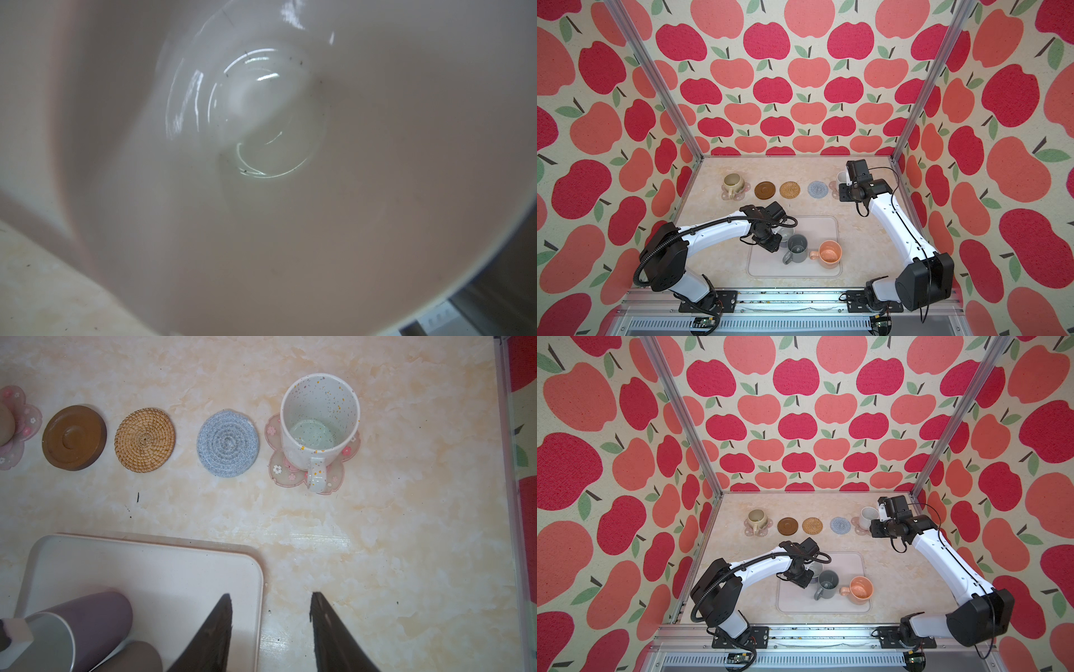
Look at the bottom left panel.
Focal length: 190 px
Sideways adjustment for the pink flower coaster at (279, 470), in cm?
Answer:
Probably 1.7 cm to the right.
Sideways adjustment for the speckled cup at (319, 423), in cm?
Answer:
Probably 8.1 cm to the right.
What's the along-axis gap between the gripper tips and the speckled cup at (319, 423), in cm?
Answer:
About 25.2 cm.
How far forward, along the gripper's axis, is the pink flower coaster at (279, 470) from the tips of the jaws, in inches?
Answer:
Estimated 9.0 in.
